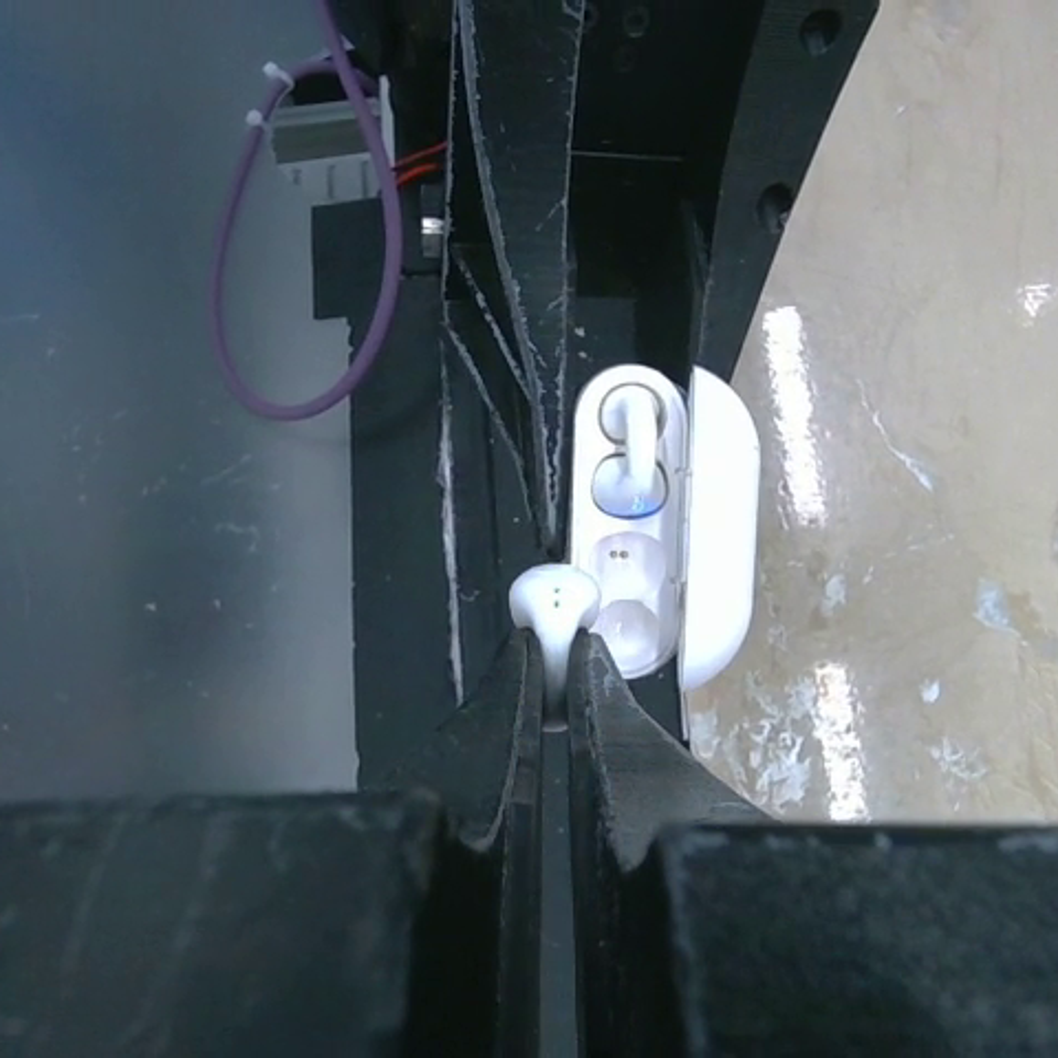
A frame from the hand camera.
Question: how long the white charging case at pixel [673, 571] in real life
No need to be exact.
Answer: 6 cm

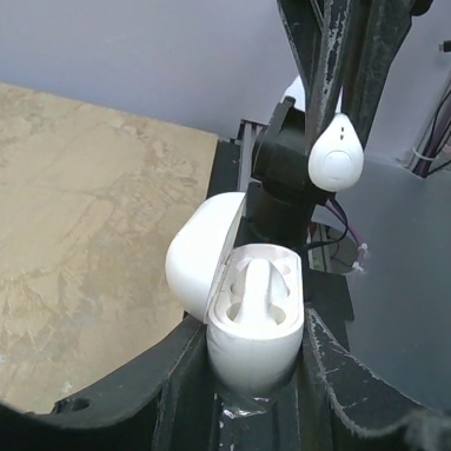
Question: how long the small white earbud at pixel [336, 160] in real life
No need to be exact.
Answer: 2 cm

